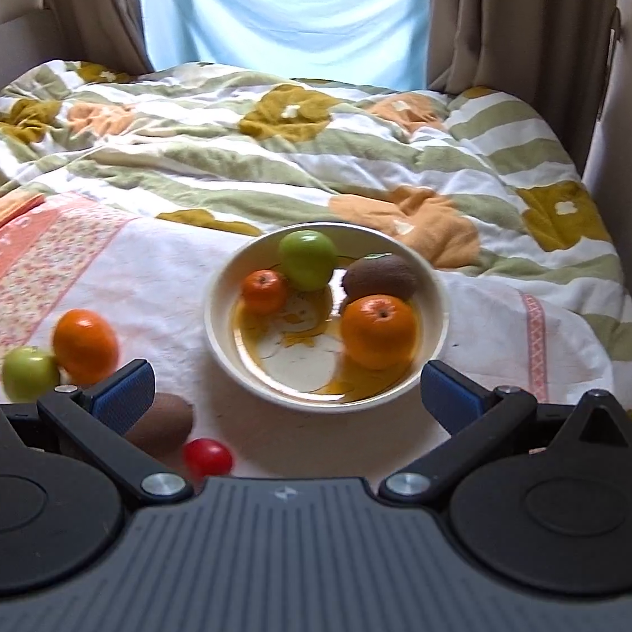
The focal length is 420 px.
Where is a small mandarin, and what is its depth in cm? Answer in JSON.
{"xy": [264, 291], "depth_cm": 34.4}
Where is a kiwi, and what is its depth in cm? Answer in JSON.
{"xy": [380, 277], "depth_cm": 33.5}
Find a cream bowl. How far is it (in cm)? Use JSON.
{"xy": [437, 307], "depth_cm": 32.8}
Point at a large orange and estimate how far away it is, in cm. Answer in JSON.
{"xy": [379, 333], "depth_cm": 29.0}
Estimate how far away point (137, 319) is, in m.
0.370
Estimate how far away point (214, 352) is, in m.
0.297
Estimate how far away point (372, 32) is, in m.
1.319
